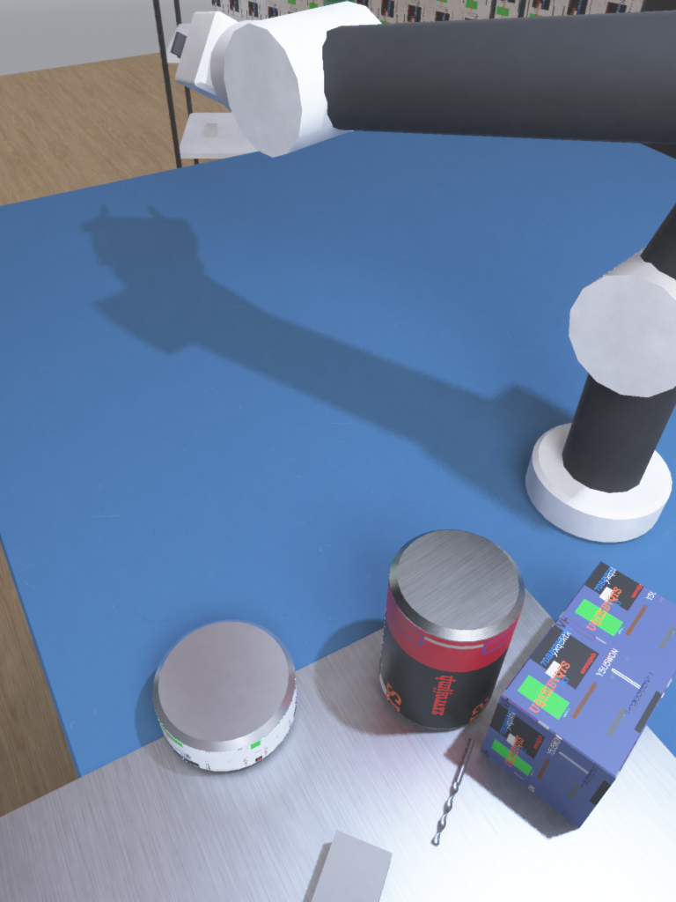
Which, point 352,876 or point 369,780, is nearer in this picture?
point 352,876

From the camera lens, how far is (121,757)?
1.388 feet

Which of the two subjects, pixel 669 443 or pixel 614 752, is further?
pixel 669 443

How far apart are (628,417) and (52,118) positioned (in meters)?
3.690

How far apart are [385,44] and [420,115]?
4.6cm

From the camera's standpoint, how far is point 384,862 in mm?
369

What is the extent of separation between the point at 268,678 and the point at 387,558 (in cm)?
14.6

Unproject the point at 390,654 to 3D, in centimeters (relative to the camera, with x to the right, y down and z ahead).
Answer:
(3.1, 11.9, 41.4)

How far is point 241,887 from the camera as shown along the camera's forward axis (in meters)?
0.375

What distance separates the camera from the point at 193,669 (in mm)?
426

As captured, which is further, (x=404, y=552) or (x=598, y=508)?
(x=598, y=508)

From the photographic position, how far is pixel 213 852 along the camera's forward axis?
0.387 meters

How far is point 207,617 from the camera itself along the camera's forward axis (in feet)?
1.621

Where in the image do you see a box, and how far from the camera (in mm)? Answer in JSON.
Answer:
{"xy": [586, 693], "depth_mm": 379}

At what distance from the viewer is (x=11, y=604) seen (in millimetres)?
1470

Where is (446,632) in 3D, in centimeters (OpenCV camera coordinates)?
(5.6, 9.3, 36.4)

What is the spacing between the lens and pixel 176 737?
0.400 m

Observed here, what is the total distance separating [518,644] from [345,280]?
1.579 ft
